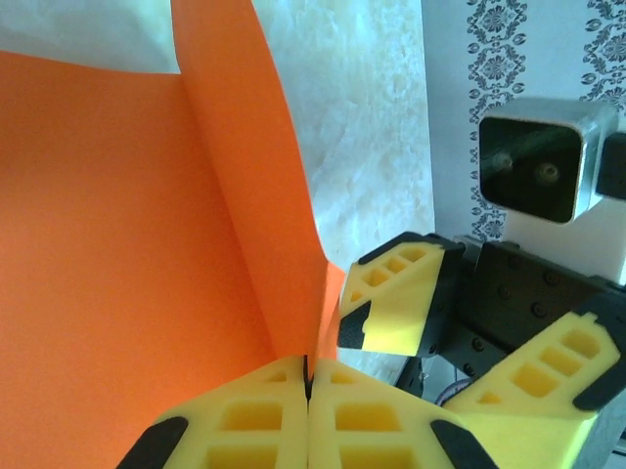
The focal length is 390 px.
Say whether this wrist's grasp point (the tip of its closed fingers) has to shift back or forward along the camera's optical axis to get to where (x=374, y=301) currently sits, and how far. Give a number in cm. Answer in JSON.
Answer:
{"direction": "forward", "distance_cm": 6.4}

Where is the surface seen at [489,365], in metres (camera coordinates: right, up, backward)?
(0.086, -0.060, -0.180)

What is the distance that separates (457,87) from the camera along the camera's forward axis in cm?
54.9

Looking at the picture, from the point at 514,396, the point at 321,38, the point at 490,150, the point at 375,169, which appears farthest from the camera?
the point at 375,169

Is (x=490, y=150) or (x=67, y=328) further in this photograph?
(x=490, y=150)

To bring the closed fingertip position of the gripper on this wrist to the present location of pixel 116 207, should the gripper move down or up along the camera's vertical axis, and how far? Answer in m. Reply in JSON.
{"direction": "up", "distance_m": 0.046}

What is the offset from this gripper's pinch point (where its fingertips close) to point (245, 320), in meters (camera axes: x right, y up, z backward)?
(-0.033, -0.010, -0.111)

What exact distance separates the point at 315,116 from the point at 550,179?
0.557 ft

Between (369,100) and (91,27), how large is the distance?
25.5cm

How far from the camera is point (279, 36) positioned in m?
0.237

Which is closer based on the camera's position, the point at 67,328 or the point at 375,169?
the point at 67,328

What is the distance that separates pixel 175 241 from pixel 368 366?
0.275 meters

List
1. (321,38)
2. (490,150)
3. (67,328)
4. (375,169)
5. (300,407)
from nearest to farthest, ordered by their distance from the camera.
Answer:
1. (300,407)
2. (67,328)
3. (490,150)
4. (321,38)
5. (375,169)

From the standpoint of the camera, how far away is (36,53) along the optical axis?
5.05 inches

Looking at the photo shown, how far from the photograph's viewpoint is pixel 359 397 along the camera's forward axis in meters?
0.071

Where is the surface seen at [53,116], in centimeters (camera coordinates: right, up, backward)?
(-8.8, 4.2, -13.3)

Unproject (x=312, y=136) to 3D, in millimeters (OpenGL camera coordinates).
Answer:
(4, 73, -275)

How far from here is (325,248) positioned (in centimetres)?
30.0

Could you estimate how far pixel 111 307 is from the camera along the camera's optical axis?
5.95 inches

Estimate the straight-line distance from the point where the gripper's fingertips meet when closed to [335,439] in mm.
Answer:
36

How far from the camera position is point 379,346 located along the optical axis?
171 millimetres

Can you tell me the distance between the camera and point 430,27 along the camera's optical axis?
1.751 feet

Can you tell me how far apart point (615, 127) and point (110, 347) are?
7.84 inches

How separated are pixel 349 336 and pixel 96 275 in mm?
102

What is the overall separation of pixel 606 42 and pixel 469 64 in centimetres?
15.2

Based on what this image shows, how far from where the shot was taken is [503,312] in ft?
0.573

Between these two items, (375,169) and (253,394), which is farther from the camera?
(375,169)
